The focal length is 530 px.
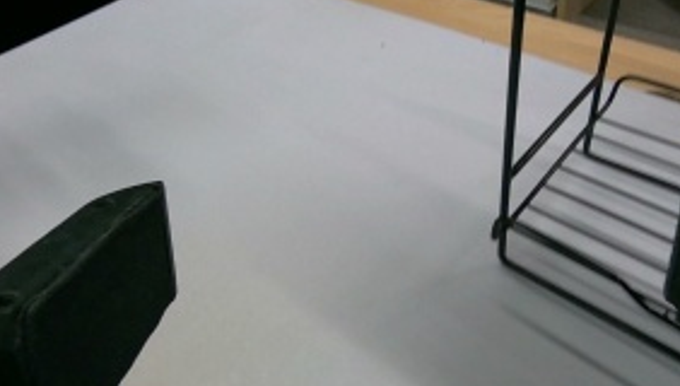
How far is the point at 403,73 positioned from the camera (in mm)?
426

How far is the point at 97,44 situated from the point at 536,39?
0.43 metres

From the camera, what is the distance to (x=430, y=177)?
342 mm

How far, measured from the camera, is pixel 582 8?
158.8cm

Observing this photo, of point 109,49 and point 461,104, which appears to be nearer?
point 461,104

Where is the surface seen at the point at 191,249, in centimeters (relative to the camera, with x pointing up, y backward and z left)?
(-3.4, -32.9, 9.0)

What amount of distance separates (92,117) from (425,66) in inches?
11.11

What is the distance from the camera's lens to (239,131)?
40.5cm

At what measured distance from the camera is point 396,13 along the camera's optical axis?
500 millimetres

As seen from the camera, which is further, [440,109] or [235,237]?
[440,109]

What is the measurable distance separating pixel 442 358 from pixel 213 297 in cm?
13.1

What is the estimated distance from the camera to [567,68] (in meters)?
0.40

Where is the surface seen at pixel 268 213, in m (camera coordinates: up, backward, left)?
(-0.013, -0.341, 0.045)

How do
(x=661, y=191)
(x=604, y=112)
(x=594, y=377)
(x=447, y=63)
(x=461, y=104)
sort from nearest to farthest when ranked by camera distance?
(x=594, y=377)
(x=661, y=191)
(x=604, y=112)
(x=461, y=104)
(x=447, y=63)

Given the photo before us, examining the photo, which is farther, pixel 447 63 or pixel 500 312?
pixel 447 63

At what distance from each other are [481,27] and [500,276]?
300 millimetres

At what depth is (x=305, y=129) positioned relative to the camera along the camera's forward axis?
1.296 feet

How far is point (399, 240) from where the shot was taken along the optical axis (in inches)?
12.22

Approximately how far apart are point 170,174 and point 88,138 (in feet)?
0.32

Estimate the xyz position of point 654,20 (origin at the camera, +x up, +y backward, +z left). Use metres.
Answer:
(0.521, -1.498, -0.953)

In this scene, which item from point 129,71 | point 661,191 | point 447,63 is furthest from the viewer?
point 129,71

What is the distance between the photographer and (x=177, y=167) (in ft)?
1.26

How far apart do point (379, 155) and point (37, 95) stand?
332 mm
